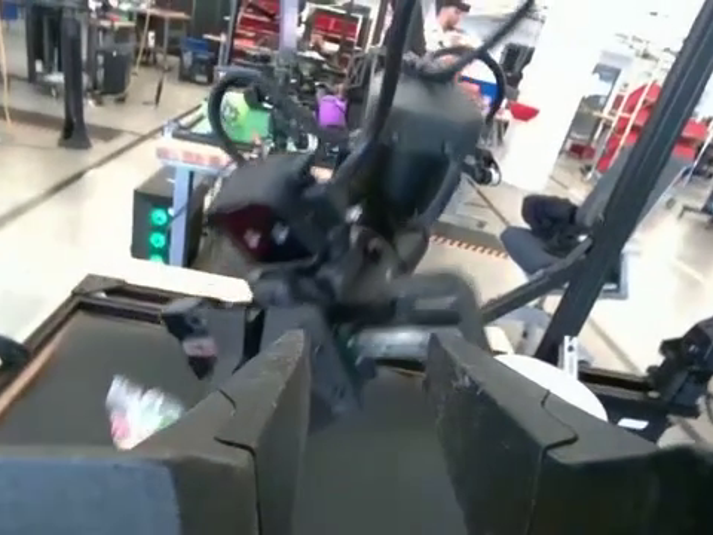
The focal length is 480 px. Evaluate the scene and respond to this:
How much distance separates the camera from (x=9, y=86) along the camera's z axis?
15.856 feet

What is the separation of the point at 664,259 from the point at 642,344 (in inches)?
76.72

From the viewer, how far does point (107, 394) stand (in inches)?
22.23

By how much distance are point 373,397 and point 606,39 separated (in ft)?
18.704

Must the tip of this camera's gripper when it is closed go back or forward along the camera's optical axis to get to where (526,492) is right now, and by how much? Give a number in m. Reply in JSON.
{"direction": "back", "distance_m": 0.045}

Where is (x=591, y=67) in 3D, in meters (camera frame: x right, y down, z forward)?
(2.360, -2.010, 4.949)

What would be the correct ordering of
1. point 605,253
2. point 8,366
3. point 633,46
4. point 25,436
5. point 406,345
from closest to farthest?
point 406,345 < point 25,436 < point 8,366 < point 605,253 < point 633,46

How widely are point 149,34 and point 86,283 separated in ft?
18.466

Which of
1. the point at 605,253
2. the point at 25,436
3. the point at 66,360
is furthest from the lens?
the point at 605,253

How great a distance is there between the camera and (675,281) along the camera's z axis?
4042mm

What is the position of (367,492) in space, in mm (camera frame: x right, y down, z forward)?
(12, 250, 531)

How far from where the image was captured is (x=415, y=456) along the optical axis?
0.596m

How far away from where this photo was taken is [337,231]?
23.1cm

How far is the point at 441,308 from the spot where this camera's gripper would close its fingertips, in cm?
8.8

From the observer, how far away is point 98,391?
564mm

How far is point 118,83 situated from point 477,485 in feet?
19.595

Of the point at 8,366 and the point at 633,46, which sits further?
the point at 633,46

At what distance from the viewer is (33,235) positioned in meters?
2.547

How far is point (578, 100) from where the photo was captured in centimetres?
503.5

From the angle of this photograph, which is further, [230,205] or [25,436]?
[25,436]

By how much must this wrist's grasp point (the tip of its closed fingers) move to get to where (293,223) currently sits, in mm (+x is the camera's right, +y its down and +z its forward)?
(-33, -40, 107)

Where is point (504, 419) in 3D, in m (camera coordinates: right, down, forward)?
(0.021, 0.022, 0.070)

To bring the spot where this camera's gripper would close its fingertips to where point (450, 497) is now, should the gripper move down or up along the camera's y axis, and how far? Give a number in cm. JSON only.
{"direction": "down", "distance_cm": 24.4}

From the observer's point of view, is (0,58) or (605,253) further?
(0,58)

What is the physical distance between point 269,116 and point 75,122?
295.1cm

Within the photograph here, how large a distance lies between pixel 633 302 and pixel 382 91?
150.59 inches

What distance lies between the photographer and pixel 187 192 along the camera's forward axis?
5.653 ft
